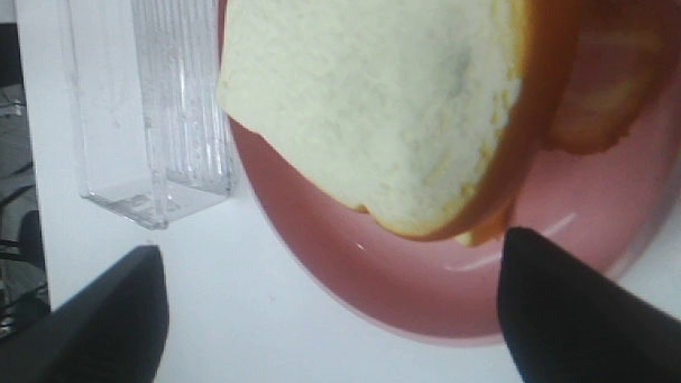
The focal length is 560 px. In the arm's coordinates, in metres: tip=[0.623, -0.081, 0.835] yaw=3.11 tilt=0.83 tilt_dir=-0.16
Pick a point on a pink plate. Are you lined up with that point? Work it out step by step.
Pink plate: pixel (599, 204)
Spot straight below the gripper: (531, 175)
Gap right in the picture ≈ 0.023 m
Gap up in the picture ≈ -0.002 m
Picture right, in the arm's axes = (cos(yaw), sin(yaw)) = (cos(3.11), sin(3.11)) = (-1.000, 0.032)
Picture up, in the arm's axes = (-sin(yaw), cos(yaw)) = (-0.032, -1.000)
Move = gap right * picture right + gap up * picture up = 0.023 * (-1.000, 0.032) + (-0.002) * (-0.032, -1.000) = (-0.023, 0.003) m
New position = tip + move = (0.623, -0.081) + (-0.023, 0.003) = (0.600, -0.078) m
Distance to move = sqrt((-0.023)^2 + 0.003^2) = 0.023 m
Lined up (within 0.02 m)? 0.023 >= 0.02, so no
